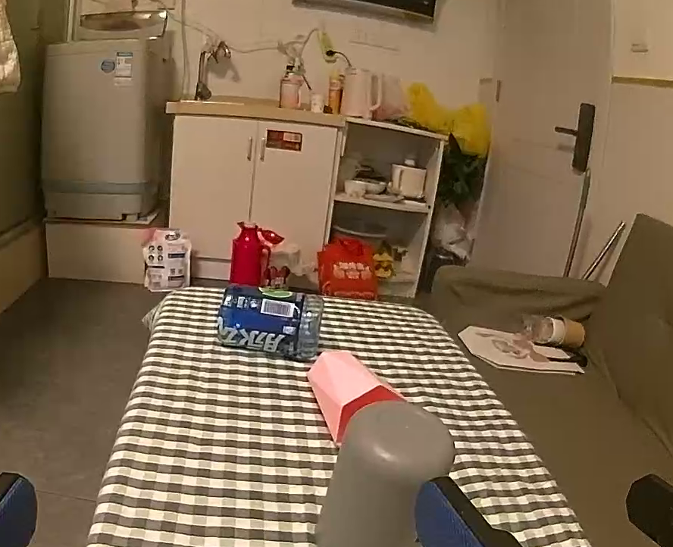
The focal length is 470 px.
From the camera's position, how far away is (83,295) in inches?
67.12

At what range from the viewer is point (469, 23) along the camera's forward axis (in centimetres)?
221.9

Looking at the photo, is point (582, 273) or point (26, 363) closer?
point (26, 363)

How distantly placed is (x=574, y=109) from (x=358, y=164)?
1046mm

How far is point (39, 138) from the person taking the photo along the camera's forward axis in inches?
66.83

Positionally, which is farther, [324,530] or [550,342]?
[550,342]

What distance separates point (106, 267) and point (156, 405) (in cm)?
171.3

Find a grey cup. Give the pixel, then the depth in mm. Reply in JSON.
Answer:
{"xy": [383, 488], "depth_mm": 238}

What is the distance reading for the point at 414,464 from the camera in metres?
0.238

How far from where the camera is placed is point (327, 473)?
349 mm

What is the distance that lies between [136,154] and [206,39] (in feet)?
2.633

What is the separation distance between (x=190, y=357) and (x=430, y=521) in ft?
1.368

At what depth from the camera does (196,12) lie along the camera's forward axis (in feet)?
6.671

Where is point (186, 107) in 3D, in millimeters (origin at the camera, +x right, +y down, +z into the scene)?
(-594, -722, 1817)

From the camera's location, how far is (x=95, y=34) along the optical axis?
187.6cm

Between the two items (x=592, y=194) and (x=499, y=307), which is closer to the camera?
(x=499, y=307)

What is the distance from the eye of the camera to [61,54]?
1.533 meters

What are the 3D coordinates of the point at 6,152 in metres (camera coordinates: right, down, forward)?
(-1.218, -0.525, 1.428)
